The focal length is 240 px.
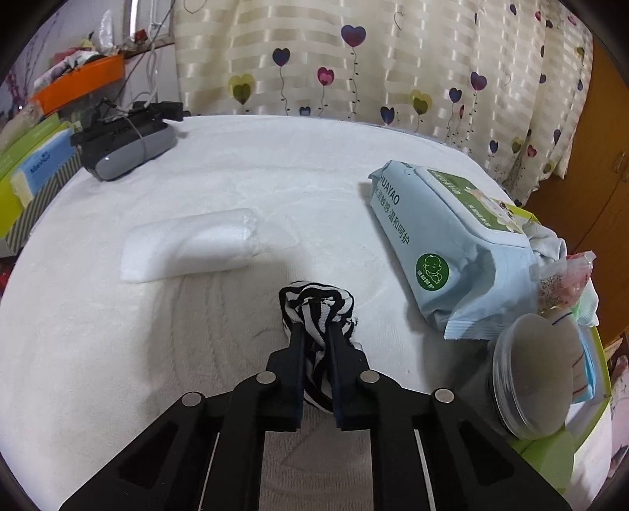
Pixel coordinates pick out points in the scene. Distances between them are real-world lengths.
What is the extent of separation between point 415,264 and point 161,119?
13.92 inches

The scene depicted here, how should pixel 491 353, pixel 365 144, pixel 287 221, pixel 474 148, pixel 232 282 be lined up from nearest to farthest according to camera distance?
pixel 491 353 → pixel 232 282 → pixel 287 221 → pixel 365 144 → pixel 474 148

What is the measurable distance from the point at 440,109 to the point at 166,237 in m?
0.72

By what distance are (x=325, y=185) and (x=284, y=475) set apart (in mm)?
237

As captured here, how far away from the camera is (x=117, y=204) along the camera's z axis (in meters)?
0.19

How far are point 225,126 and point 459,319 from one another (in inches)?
15.39

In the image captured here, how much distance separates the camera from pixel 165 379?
0.345 ft

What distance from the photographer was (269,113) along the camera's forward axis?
471 mm

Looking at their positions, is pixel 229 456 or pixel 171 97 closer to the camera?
pixel 229 456

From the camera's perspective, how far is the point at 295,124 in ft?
1.11

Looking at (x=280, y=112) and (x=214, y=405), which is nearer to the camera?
(x=214, y=405)

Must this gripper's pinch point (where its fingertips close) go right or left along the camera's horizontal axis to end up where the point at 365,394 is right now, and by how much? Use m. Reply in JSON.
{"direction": "right", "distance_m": 0.018}

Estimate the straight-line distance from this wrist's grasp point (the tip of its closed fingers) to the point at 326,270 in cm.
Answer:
4.9

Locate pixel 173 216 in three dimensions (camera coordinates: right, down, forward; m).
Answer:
(-0.122, -0.044, 0.182)

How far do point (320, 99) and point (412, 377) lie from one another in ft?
1.97

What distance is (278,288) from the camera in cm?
15.3

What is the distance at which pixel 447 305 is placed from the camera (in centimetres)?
12.5

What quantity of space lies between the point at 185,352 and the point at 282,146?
0.26m

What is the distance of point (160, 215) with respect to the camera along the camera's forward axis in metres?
0.18

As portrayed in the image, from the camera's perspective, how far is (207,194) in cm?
20.5

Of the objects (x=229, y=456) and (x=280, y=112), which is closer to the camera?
(x=229, y=456)

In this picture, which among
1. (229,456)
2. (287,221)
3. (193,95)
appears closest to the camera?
(229,456)

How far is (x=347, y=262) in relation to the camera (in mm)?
174

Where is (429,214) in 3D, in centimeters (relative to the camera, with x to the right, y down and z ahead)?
(7.5, -3.4, 14.1)

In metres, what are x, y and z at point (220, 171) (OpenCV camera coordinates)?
(-0.100, -0.103, 0.232)

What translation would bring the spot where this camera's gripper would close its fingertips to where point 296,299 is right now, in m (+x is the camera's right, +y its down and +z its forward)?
(-0.009, -0.018, -0.006)

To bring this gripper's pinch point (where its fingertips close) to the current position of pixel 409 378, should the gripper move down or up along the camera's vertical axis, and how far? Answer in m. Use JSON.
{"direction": "down", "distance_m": 0.031}
